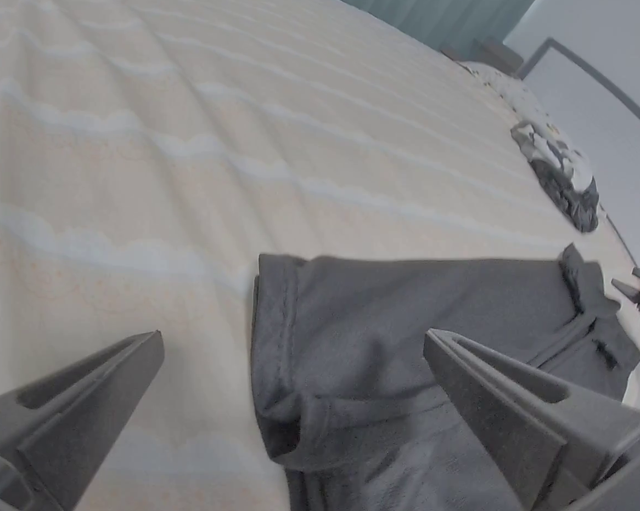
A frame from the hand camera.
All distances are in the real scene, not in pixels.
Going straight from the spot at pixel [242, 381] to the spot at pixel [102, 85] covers 19.5 centimetres.
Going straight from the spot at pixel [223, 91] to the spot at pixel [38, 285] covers 18.5 centimetres.
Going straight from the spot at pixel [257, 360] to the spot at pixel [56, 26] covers 30.3 centimetres.
